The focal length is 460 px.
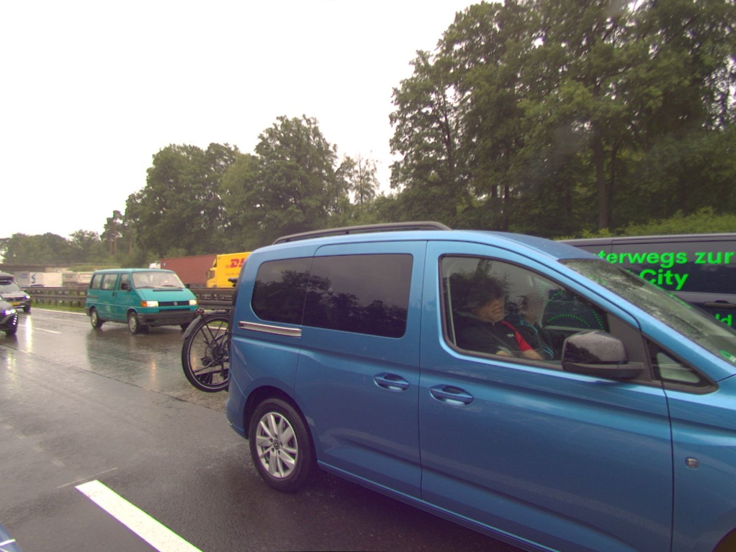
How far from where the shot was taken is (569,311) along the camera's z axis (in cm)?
203

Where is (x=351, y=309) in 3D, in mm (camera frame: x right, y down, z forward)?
(-109, 206, 2941)

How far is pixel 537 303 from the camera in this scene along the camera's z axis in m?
2.23

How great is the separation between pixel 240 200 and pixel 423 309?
6370cm

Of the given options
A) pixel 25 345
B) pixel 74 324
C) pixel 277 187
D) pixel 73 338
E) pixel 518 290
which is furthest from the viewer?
pixel 277 187

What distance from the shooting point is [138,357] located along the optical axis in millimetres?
12472

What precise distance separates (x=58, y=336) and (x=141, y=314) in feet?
7.63

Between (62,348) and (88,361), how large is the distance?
16.6 feet

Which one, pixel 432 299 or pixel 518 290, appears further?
pixel 432 299

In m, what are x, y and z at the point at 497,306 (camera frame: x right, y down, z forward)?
(0.64, 0.14, 2.34)

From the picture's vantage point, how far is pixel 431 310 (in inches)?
112

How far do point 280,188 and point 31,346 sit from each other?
2087 inches

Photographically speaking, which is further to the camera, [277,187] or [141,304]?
[277,187]

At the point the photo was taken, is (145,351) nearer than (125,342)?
No

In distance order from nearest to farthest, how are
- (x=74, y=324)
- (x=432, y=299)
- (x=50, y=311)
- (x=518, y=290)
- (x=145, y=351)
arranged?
(x=518, y=290) < (x=432, y=299) < (x=145, y=351) < (x=74, y=324) < (x=50, y=311)

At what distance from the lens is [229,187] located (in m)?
70.0

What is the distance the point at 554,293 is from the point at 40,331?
1628 centimetres

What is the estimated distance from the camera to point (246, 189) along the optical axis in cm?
6366

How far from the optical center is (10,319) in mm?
12711

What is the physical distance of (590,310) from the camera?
2.10 meters

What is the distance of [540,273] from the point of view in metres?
2.29

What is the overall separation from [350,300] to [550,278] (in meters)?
1.10

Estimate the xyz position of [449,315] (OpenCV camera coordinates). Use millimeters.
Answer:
(463, 220, 2688)
